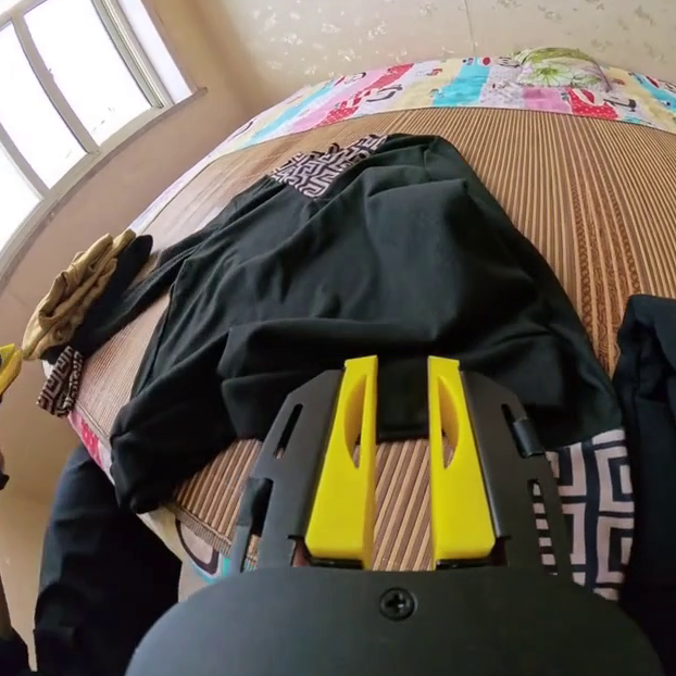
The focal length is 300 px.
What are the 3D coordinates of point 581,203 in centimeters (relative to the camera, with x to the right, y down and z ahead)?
(31.8, -19.6, 30.8)

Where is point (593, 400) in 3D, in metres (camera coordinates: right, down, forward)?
(0.185, 0.042, 0.167)

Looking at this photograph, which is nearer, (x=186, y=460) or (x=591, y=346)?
(x=591, y=346)

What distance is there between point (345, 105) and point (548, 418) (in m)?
1.141

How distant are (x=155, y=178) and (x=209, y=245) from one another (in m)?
1.443

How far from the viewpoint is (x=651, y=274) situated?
0.713 ft

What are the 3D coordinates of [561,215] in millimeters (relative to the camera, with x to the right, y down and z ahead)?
(276, -167, 307)

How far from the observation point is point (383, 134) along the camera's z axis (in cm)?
62.0

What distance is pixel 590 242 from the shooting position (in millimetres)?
270

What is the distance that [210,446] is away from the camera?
0.287 m

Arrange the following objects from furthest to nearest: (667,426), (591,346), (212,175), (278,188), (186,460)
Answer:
(212,175) > (278,188) > (186,460) > (591,346) > (667,426)

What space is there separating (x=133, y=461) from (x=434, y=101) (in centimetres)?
99.8

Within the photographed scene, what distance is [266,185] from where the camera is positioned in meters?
0.619

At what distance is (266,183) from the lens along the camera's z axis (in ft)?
2.052

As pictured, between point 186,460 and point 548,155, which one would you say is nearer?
point 186,460

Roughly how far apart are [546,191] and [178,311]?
22.43 inches

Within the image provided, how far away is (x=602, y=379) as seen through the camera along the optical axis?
0.168 metres

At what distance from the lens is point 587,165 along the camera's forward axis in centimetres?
35.0

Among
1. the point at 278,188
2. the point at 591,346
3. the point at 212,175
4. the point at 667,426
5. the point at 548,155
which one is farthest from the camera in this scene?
the point at 212,175

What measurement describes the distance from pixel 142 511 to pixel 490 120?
89.9cm

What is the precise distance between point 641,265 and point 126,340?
804 millimetres

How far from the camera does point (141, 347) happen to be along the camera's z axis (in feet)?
1.574

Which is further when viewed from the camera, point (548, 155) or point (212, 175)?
point (212, 175)
